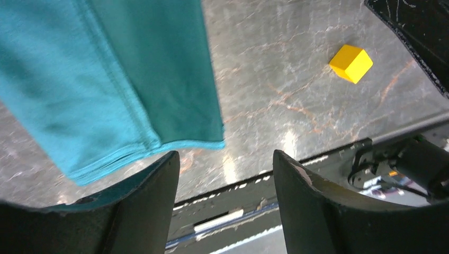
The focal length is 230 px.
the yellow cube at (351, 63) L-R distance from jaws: 12.2 centimeters to the right
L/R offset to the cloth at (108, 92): 9.3 centimeters to the left
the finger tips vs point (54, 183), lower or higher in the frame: higher
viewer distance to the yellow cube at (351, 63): 22.0 centimeters
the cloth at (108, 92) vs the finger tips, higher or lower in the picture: higher
